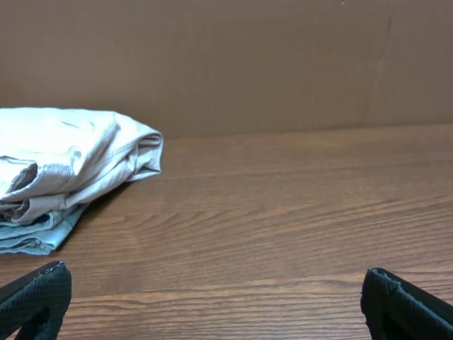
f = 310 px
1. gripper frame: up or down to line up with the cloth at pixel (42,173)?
down
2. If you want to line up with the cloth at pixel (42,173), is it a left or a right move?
left
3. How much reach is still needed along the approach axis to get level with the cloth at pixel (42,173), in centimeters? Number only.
18.3
